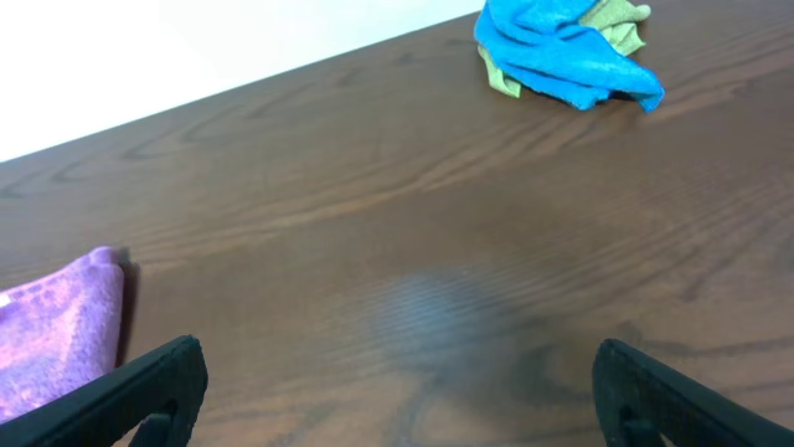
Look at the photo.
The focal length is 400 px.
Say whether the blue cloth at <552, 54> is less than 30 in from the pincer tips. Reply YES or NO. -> YES
